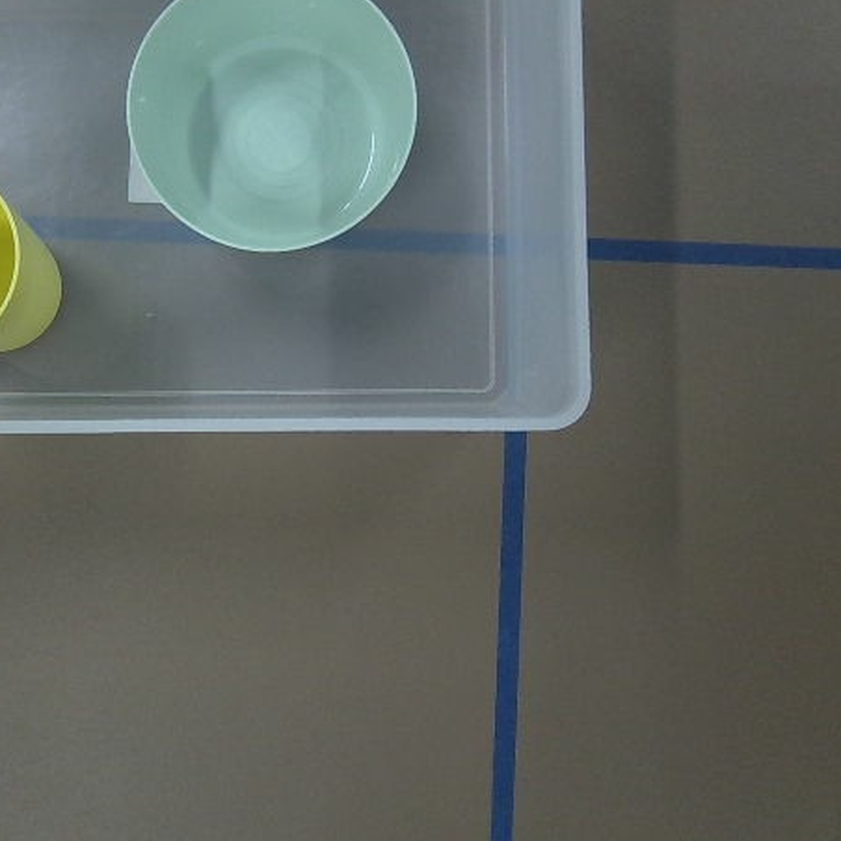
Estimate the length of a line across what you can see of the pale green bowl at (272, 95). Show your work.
Actual size: about 12.0 cm
Edges: (143, 171), (401, 42)
Size in pixels = sqrt((401 - 143)^2 + (171 - 42)^2) = 288 px
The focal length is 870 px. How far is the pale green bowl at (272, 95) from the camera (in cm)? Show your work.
Depth = focal length * actual size / size in pixels = 870 * 12.0 / 288 = 36.2 cm
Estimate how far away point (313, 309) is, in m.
0.40
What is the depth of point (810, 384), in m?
0.40
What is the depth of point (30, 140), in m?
0.40
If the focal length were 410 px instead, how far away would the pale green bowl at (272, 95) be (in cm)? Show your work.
Depth = focal length * actual size / size in pixels = 410 * 12.0 / 288 = 17.1 cm
